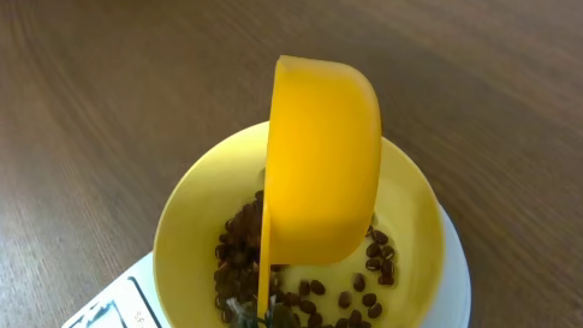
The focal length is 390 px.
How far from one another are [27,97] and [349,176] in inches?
15.28

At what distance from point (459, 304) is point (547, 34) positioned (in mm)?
243

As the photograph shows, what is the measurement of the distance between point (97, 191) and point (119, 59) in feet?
0.508

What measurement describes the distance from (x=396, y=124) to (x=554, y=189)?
10.5 centimetres

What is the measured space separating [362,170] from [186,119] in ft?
0.778

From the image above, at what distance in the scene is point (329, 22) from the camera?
36.2 cm

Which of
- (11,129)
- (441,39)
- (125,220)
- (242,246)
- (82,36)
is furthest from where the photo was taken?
(82,36)

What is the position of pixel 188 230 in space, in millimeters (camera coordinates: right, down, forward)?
(-50, 32, 184)

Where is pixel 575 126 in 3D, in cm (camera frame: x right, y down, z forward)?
(18.5, -2.4, 26.5)

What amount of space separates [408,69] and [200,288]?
23.3 cm

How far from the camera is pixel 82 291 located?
25.0cm

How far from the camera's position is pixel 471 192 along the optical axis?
249 mm

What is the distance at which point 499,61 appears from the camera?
30.5 cm

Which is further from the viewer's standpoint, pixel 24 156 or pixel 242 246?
pixel 24 156

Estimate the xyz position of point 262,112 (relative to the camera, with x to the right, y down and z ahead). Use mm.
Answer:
(-23, -41, 314)

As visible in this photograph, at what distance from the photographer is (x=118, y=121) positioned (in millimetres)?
335

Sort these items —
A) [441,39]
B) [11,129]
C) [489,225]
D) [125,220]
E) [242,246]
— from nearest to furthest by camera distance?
[242,246] → [489,225] → [125,220] → [441,39] → [11,129]

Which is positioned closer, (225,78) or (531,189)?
(531,189)

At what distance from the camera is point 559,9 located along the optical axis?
0.326m

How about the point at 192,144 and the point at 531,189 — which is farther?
the point at 192,144

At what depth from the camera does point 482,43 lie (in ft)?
1.043

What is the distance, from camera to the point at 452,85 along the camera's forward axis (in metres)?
0.300

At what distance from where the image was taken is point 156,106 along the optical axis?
0.338m
